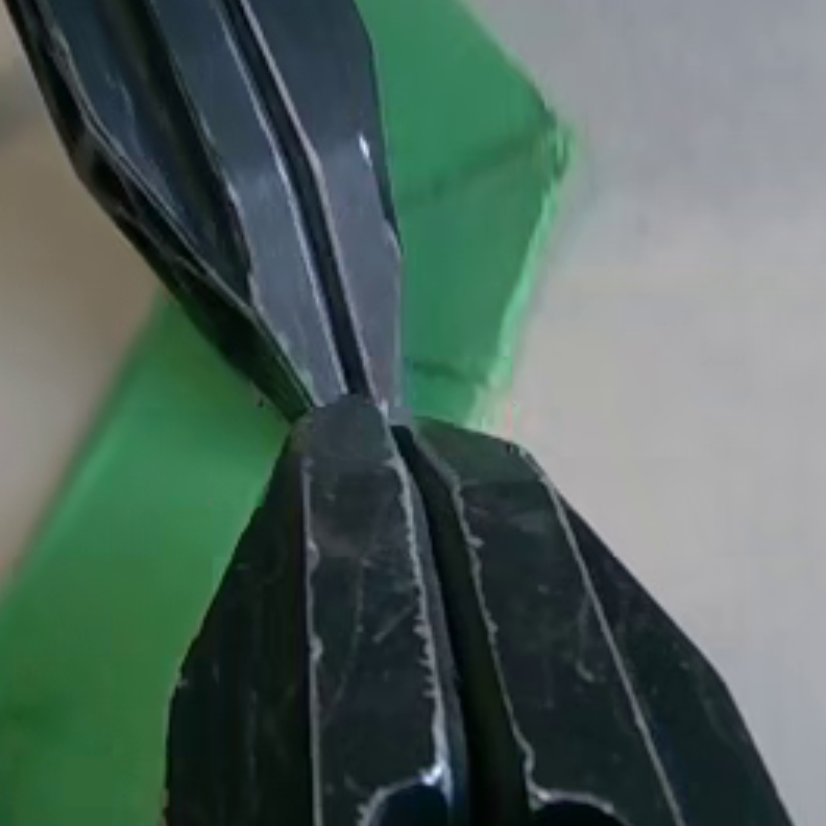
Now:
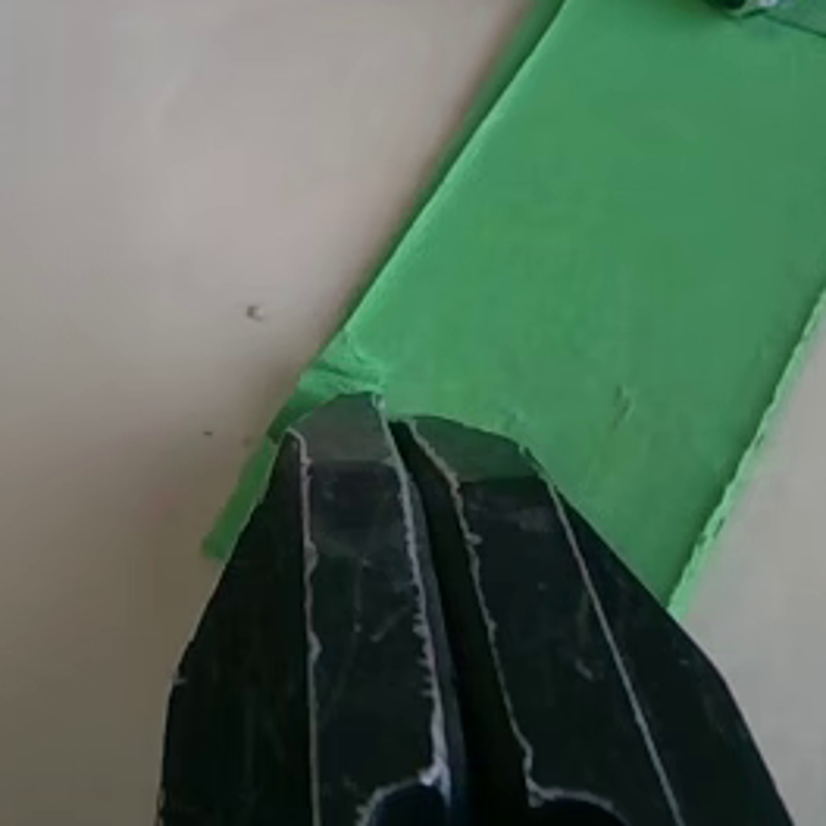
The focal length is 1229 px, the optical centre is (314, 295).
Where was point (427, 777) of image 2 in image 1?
on the gripper
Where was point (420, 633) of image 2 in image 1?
on the gripper
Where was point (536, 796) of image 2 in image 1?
on the gripper
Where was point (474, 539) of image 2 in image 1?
on the gripper
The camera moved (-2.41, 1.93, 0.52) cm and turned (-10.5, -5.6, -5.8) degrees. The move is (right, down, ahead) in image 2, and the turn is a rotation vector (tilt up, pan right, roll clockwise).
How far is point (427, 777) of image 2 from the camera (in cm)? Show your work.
Same point in image 1: it moves with the camera, so can't triangulate
Estimated depth ≈ 5.7 cm
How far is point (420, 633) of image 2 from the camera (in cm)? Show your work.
Same point in image 1: it moves with the camera, so can't triangulate
Estimated depth ≈ 6.5 cm
